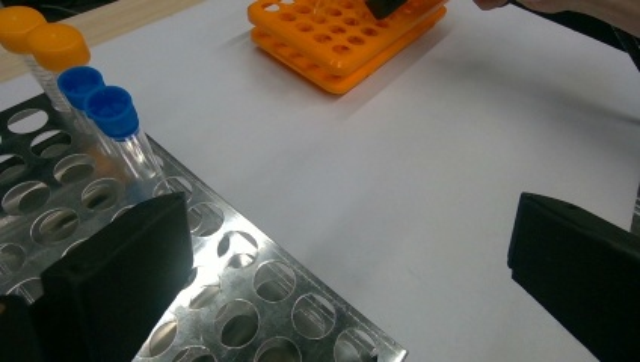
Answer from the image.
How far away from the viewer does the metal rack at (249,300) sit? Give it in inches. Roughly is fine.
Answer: 6
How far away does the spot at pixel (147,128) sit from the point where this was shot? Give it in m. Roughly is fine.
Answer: 0.28
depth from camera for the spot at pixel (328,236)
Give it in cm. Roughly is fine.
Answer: 24
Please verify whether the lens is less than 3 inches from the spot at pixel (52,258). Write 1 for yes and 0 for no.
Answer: 0
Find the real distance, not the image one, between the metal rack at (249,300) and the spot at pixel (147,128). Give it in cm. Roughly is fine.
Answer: 20
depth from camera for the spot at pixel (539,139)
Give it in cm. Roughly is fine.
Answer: 33
